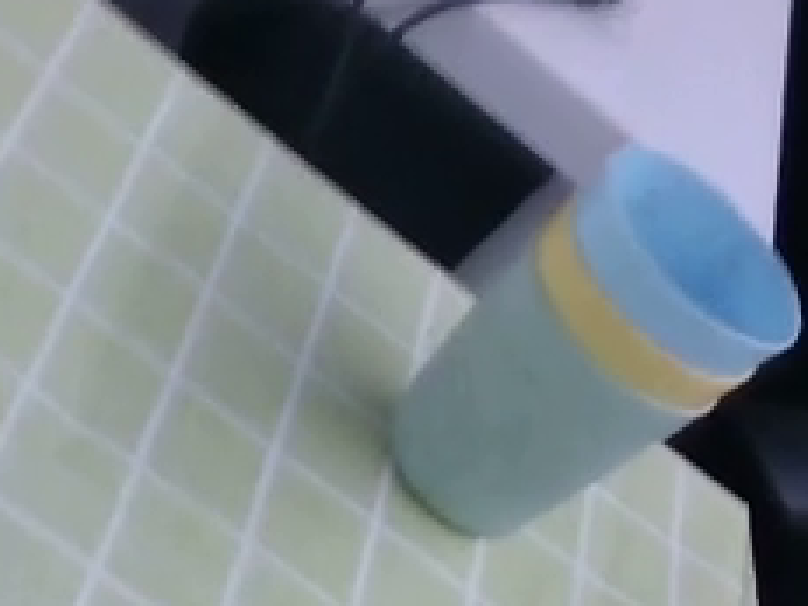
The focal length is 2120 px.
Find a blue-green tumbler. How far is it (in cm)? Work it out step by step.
Location: (585, 348)
Endpoints: (406, 488), (744, 215)
Size in the image = √((744 - 406)² + (488 - 215)²) = 434 px
Actual size ≈ 12.5 cm
Distance from the camera = focal length × actual size / size in the image = 2120 × 12.5 / 434 = 61.1 cm
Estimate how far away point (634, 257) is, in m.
0.57
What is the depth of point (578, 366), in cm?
59.3
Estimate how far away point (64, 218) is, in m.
0.63
